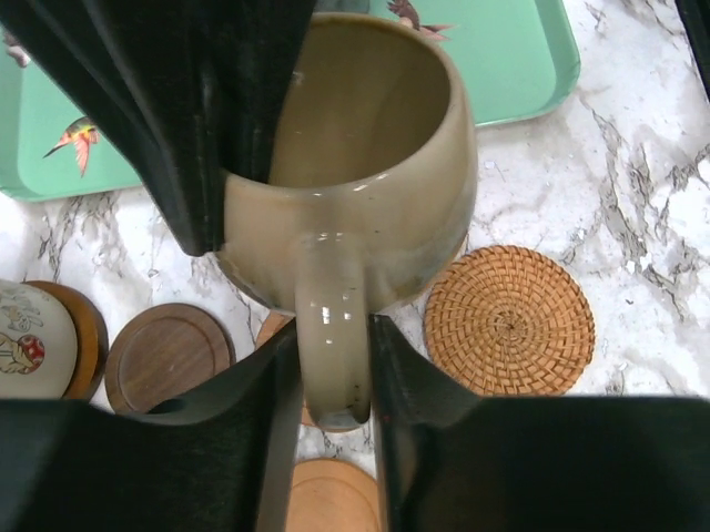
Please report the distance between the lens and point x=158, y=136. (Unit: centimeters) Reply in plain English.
The camera is separated from point x=158, y=136 by 9.2 cm.

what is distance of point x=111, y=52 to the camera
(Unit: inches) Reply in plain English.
From the viewpoint of this photo, point x=111, y=52 is 3.0 in away.

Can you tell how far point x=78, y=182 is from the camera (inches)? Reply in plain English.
The depth of point x=78, y=182 is 13.2 in.

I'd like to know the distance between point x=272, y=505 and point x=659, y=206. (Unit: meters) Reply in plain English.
A string stretched from point x=272, y=505 to point x=659, y=206 would measure 0.321 m.

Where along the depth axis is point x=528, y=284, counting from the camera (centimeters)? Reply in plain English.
The camera is separated from point x=528, y=284 by 28.7 cm.

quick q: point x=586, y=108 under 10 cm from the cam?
No.

